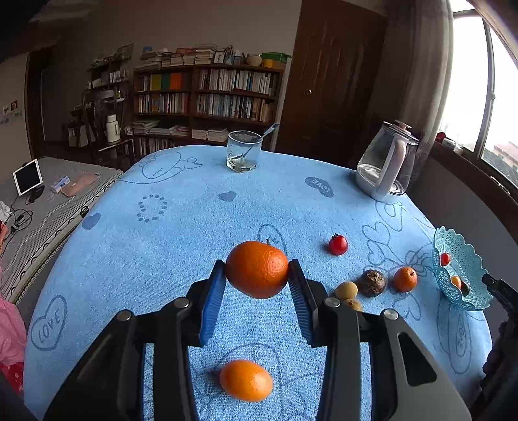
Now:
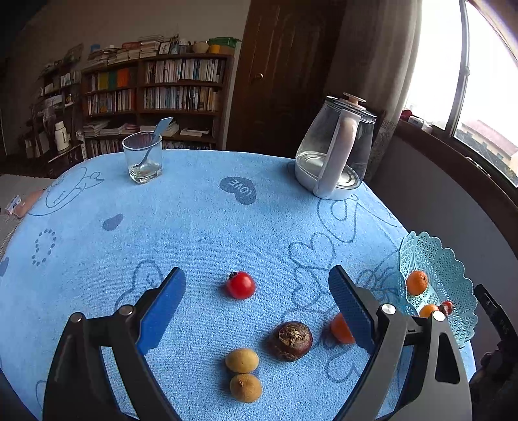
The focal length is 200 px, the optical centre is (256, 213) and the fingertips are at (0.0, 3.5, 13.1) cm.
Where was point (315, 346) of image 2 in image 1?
[385, 291]
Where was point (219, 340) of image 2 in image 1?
[327, 280]
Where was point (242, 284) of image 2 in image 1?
[340, 244]
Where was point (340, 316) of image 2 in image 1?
[397, 275]
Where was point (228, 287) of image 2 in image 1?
[330, 246]
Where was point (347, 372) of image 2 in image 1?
[406, 312]
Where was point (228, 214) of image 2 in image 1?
[318, 202]
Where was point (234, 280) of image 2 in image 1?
[335, 241]
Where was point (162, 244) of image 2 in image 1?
[277, 215]
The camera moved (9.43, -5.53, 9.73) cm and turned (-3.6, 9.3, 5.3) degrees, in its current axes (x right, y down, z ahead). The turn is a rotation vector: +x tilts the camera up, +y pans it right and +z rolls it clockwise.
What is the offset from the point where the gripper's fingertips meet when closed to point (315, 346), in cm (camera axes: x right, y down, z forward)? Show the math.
In image 1: (385, 291)
Lens distortion: too large to triangulate
Depth ≈ 16.3 cm
Right of the camera ≈ 6.0 cm
Down from the camera ≈ 13.5 cm
Offset = (right, down, depth) − fingertips = (6.0, 13.5, 16.3) − (0.0, 3.5, 13.1) = (6.0, 10.0, 3.2) cm
Between the fingers? no
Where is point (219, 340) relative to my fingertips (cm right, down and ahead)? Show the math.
In image 1: (327, 280)
Lens distortion: too large to triangulate
Depth ≈ 15.7 cm
Right of the camera ≈ -3.4 cm
Down from the camera ≈ 11.8 cm
Offset = (right, down, depth) − fingertips = (-3.4, 11.8, 15.7) − (0.0, 3.5, 13.1) = (-3.4, 8.3, 2.6) cm
Between the fingers? no
